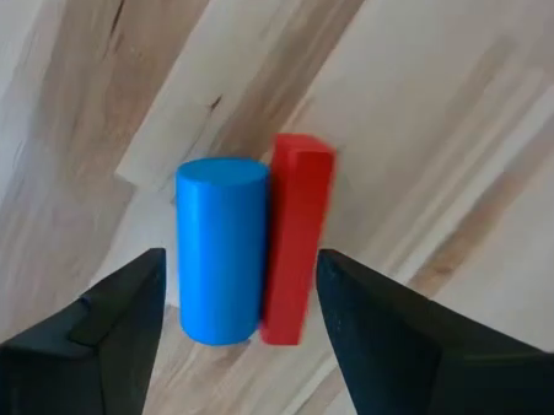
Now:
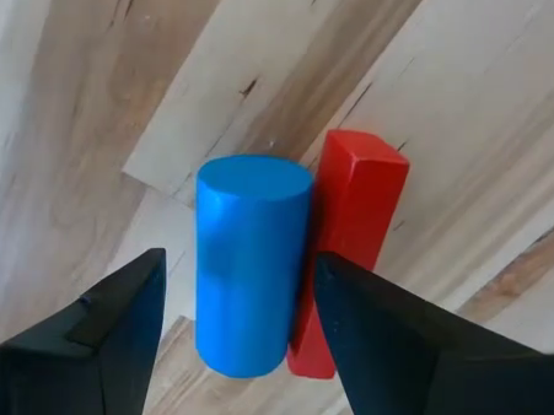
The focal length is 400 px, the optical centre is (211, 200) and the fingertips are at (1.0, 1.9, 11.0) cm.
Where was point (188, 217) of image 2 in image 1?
[171, 212]
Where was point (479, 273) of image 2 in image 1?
[418, 251]
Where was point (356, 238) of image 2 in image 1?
[302, 219]
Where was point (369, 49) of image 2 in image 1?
[308, 69]
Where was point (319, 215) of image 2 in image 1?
[275, 202]
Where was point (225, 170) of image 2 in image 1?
[200, 169]
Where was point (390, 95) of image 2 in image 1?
[327, 106]
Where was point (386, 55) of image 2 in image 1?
[322, 74]
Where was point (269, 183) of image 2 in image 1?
[234, 173]
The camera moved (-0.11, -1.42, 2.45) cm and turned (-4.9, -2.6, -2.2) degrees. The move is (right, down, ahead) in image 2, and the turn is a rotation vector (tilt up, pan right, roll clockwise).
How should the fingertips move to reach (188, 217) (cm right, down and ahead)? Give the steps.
In image 1: (171, 212)
Lens distortion: small
Corrected for the turn = (171, 212) rotated by (4.9, 2.6, 2.2) degrees = (189, 177)
Shift in y = 177 - 217 = -40 px
Pixels from centre = 177 - 200 = -23 px
Depth = (focal length * move down - pixels from centre * move ahead) / shift = (400 * (-1.42) - (-23) * 2.45) / (-40) = (-568 - (-56.35)) / (-40) = -511.65 / (-40) = 12.8 cm
Right of the camera = (x - centre x) * depth / focal length = (188 - 211) * 12.8 / 400 = -0.7 cm
Down from the camera = (y - centre y) * depth / focal length = (217 - 200) * 12.8 / 400 = 0.5 cm
From the fingertips = (right, down, depth) - fingertips = (-0.7, 0.5, 12.8) - (1.0, 1.9, 11.0) = (-1.7, -1.4, 1.8) cm
Between the fingers? no
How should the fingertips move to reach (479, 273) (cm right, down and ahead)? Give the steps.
In image 1: (418, 251)
Lens distortion: small
Corrected for the turn = (418, 251) rotated by (4.9, 2.6, 2.2) degrees = (438, 226)
Shift in y = 226 - 273 = -47 px
Pixels from centre = 226 - 200 = 26 px
Depth = (focal length * move down - pixels from centre * move ahead) / shift = (400 * (-1.42) - 26 * 2.45) / (-47) = (-568 - 63.7) / (-47) = -631.7 / (-47) = 13.4 cm
Right of the camera = (x - centre x) * depth / focal length = (479 - 211) * 13.4 / 400 = 9.0 cm
Down from the camera = (y - centre y) * depth / focal length = (273 - 200) * 13.4 / 400 = 2.4 cm
From the fingertips = (right, down, depth) - fingertips = (9.0, 2.4, 13.4) - (1.0, 1.9, 11.0) = (8.0, 0.5, 2.4) cm
Between the fingers? no
